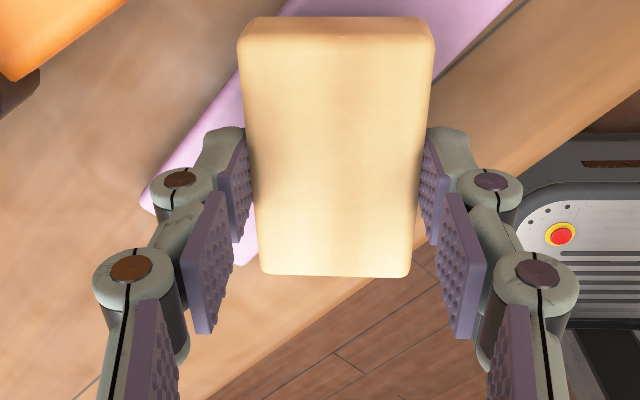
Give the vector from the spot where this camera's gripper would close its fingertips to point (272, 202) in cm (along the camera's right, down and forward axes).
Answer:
(-1.8, 0.3, 1.0)

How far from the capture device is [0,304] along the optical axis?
0.24m

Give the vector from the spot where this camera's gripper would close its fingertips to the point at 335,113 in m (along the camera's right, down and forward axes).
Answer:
(0.000, -0.020, -0.007)

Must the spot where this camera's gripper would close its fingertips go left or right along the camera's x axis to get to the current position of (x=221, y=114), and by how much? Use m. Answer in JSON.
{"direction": "left", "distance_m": 0.037}

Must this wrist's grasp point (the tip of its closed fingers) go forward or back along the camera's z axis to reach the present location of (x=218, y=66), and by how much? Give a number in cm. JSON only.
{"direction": "forward", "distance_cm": 3.1}

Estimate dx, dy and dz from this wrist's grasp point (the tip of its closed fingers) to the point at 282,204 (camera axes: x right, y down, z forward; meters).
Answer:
(-0.015, 0.004, 0.011)

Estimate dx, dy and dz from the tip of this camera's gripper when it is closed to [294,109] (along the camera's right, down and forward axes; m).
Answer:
(-0.011, -0.021, -0.007)

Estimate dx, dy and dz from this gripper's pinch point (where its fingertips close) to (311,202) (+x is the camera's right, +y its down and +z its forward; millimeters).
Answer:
(-7, 3, 10)

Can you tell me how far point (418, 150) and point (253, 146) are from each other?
0.04 metres

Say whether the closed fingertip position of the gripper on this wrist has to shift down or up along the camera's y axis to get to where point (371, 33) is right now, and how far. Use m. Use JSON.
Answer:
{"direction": "up", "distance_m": 0.038}

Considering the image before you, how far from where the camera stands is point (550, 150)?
0.19 m

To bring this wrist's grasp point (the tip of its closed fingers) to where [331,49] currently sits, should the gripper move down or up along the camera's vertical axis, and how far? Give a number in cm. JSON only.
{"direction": "up", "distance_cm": 3.4}

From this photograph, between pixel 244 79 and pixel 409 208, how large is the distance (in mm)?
60

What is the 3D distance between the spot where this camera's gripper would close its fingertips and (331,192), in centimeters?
0.7

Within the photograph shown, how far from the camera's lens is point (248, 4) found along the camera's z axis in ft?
0.52

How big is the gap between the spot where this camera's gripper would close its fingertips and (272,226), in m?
0.03

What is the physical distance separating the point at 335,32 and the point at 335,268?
7.4 cm

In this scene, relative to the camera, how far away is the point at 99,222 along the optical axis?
0.21 m

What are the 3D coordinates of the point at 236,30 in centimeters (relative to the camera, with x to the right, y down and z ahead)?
(-2.7, -5.5, 16.4)

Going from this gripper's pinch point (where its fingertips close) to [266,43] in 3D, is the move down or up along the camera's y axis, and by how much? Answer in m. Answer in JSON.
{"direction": "up", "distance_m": 0.036}
